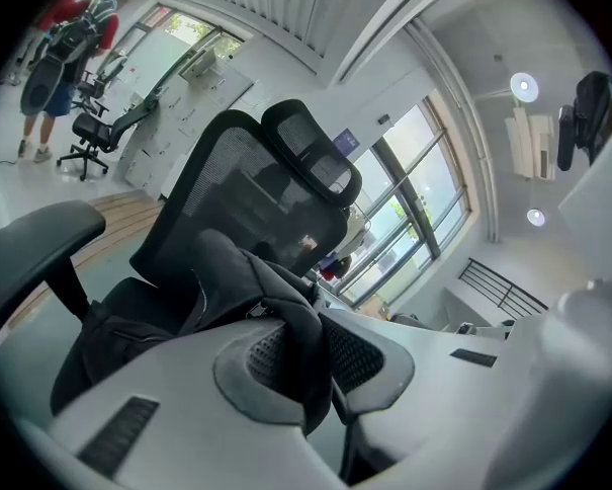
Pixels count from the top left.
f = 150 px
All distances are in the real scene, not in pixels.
Operator: How far is point (277, 184) to point (372, 140)?
Robot: 7.6ft
Operator: How far into the scene is point (283, 216), counting from the camera?
Robot: 1.5ft
Operator: Point (372, 140) vs point (286, 108): is the first one farther from the camera?
Robot: Yes
Operator: Camera-to-point (277, 184) range?
Robot: 1.3ft
